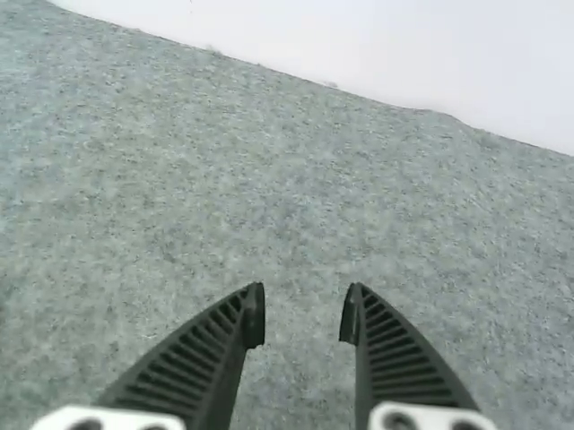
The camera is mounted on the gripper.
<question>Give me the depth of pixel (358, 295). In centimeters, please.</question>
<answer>12.6 centimeters.</answer>
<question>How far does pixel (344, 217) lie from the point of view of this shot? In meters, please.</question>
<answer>0.292 meters.</answer>
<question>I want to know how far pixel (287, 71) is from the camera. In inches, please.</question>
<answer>16.5 inches.</answer>
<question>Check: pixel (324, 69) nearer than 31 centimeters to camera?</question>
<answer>No.</answer>
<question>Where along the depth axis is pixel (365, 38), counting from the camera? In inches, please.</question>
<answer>14.9 inches.</answer>
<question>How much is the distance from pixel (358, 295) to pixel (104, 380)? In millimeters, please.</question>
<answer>137 millimeters.</answer>
